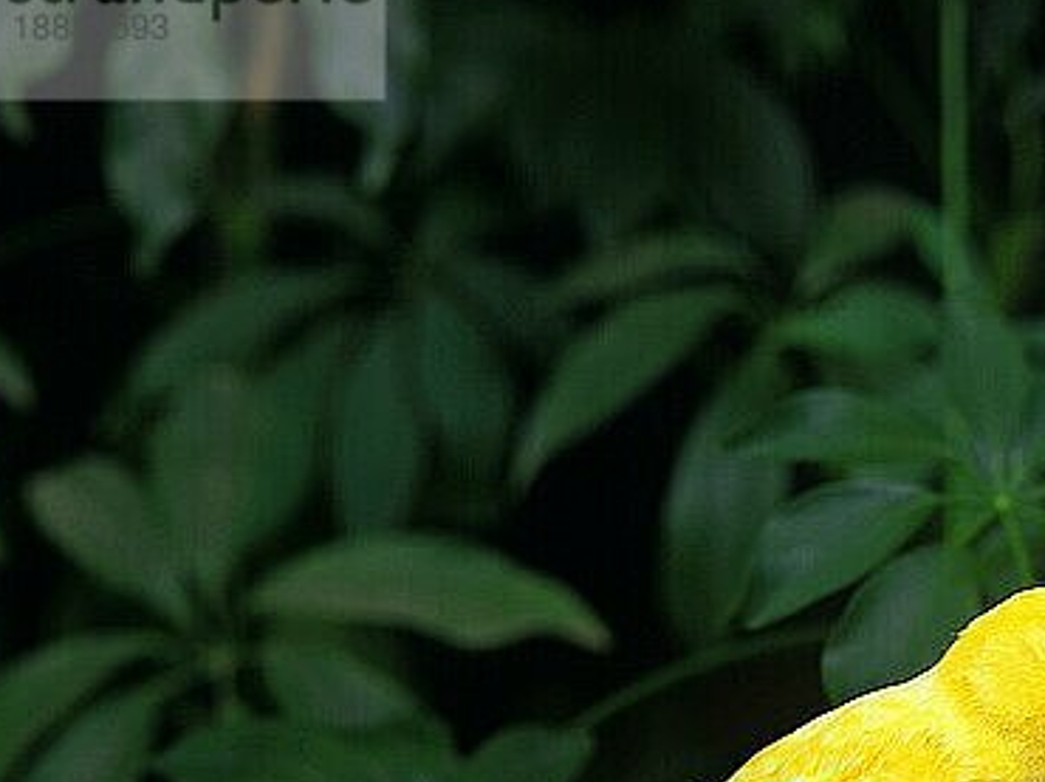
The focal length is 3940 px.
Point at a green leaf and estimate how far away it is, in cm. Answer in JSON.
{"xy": [427, 591], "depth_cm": 86.1}
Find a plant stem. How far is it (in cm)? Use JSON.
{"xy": [953, 108], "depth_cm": 87.0}
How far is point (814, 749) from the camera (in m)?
0.644
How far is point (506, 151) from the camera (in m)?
0.983
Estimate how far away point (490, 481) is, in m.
0.931
